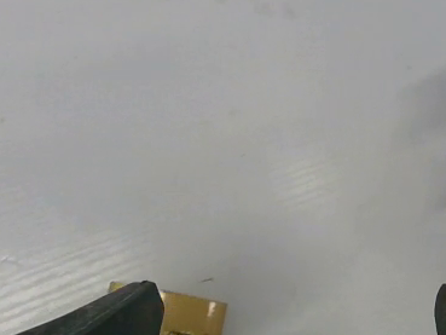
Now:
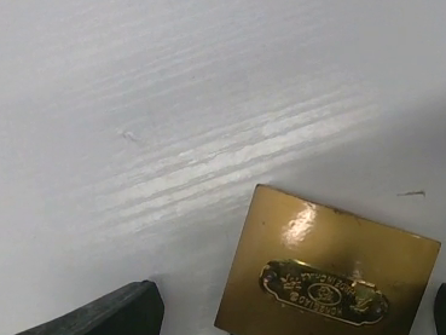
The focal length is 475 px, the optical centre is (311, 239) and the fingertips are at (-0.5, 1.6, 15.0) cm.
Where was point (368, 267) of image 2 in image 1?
[186, 322]
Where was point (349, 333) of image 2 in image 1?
out of view
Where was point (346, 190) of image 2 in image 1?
[167, 281]
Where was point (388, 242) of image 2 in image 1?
[197, 306]
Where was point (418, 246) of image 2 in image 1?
[214, 307]
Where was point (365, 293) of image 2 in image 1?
out of view
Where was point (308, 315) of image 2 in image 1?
out of view
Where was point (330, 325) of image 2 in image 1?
out of view
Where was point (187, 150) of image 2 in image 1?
[56, 266]
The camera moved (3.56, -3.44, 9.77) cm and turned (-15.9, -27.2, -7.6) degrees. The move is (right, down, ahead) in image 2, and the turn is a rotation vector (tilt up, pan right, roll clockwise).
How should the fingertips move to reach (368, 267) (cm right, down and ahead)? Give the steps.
Same point in image 1: (186, 322)
Lens distortion: small
Corrected for the turn = (186, 322) rotated by (15.9, 27.2, 7.6) degrees = (416, 185)
Disparity in y = 185 - 267 = -82 px
Pixels from centre = 185 - 239 = -54 px
Depth = (focal length * move down - pixels from centre * move ahead) / disparity = (475 * (-3.44) - (-54) * 9.77) / (-82) = (-1634 - (-527.58)) / (-82) = -1106.42 / (-82) = 13.5 cm
Right of the camera = (x - centre x) * depth / focal length = (368 - 311) * 13.5 / 475 = 1.6 cm
Down from the camera = (y - centre y) * depth / focal length = (267 - 239) * 13.5 / 475 = 0.8 cm
From the fingertips = (right, down, depth) - fingertips = (1.6, 0.8, 13.5) - (-0.5, 1.6, 15.0) = (2.1, -0.8, -1.5) cm
Between the fingers? maybe
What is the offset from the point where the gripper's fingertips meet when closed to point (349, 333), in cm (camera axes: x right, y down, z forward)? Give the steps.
Same point in image 1: out of view, so can't triangulate
Depth ≈ 14.0 cm
Right of the camera = (x - centre x) * depth / focal length = (349 - 311) * 14.0 / 475 = 1.1 cm
Down from the camera = (y - centre y) * depth / focal length = (333 - 239) * 14.0 / 475 = 2.8 cm
From the fingertips = (right, down, depth) - fingertips = (1.1, 2.8, 14.0) - (-0.5, 1.6, 15.0) = (1.6, 1.2, -1.0) cm
Between the fingers? yes
